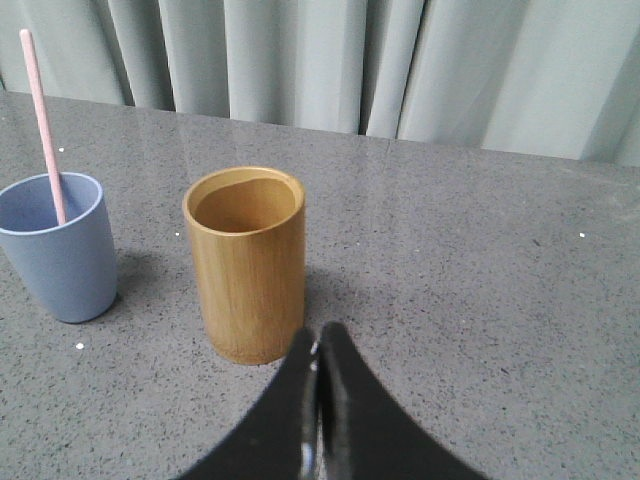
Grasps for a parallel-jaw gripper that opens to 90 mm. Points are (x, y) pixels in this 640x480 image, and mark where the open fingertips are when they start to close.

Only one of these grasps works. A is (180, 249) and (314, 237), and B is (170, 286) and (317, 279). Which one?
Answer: A

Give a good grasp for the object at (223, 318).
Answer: [[181, 237], [311, 226]]

